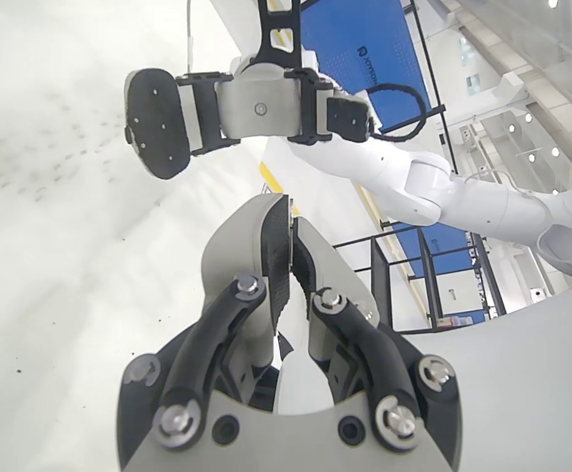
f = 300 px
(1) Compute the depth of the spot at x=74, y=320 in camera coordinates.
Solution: Close to 24.6 cm.
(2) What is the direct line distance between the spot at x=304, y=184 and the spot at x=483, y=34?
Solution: About 677.1 cm, straight-line.
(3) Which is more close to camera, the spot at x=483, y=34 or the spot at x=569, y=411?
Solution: The spot at x=569, y=411 is nearer the lens.
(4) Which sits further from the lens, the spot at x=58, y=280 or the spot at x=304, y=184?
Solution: The spot at x=304, y=184 is the more distant one.
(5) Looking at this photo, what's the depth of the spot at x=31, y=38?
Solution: 24.7 cm, roughly.
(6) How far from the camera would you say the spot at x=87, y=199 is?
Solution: Depth: 27.2 cm.
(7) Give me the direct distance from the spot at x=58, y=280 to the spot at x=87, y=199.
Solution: They're about 7.6 cm apart.
